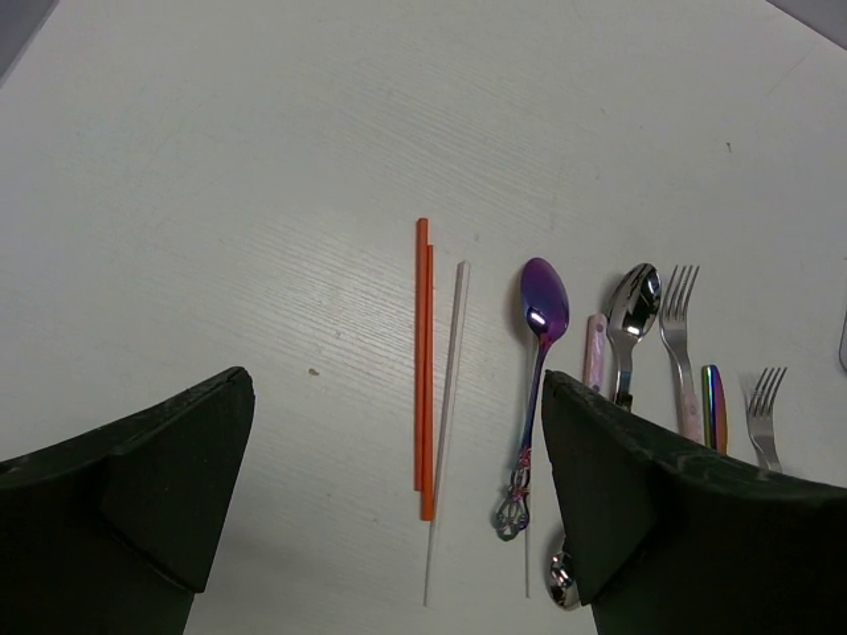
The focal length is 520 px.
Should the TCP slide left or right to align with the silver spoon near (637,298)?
Right
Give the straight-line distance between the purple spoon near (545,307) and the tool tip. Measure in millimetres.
239 mm
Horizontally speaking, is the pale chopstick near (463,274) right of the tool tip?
Yes
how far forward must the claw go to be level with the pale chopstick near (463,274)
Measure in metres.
0.183 m
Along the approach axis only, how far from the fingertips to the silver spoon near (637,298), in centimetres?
17.4 cm
